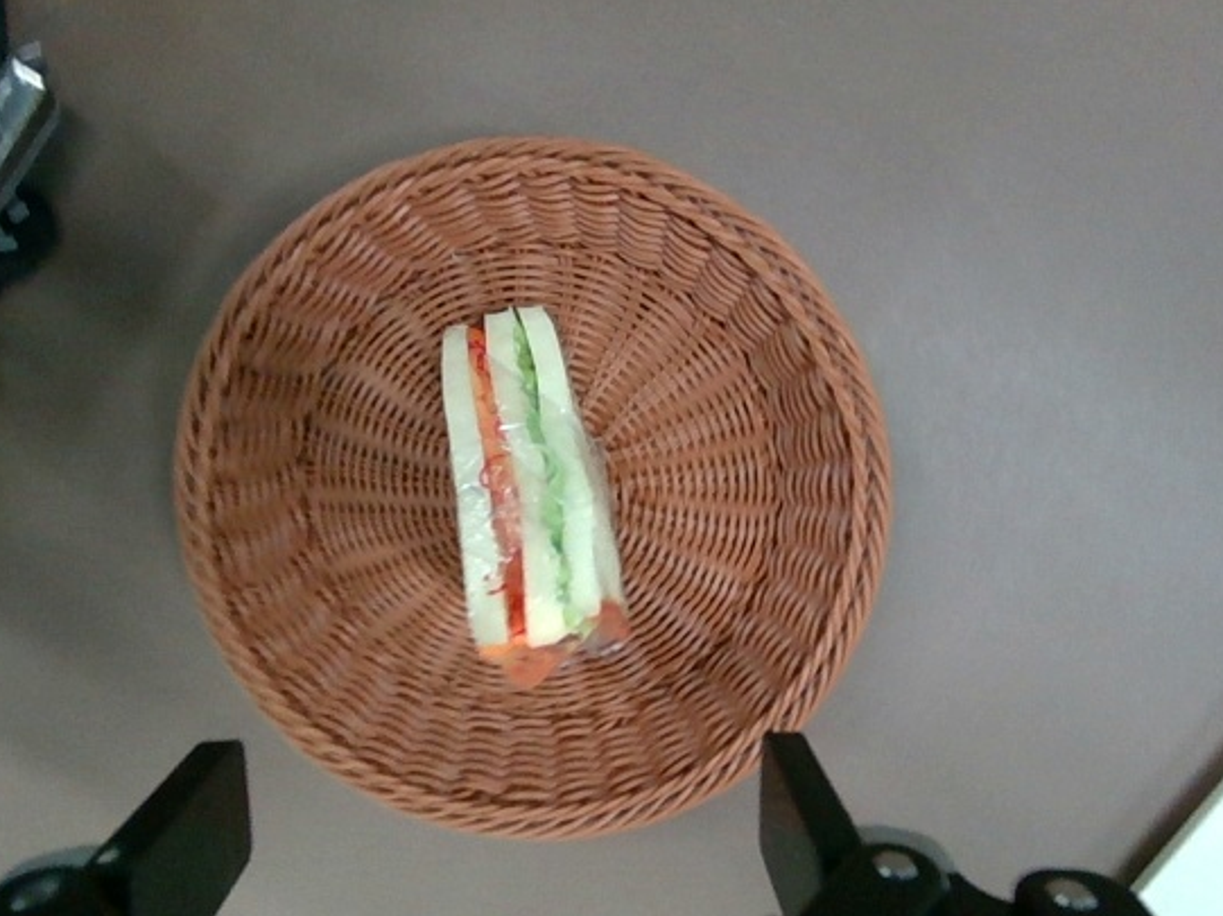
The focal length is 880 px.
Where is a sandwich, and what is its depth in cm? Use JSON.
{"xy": [536, 537], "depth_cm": 30.9}
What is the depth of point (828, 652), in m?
0.364
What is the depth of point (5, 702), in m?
0.434
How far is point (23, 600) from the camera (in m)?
0.425
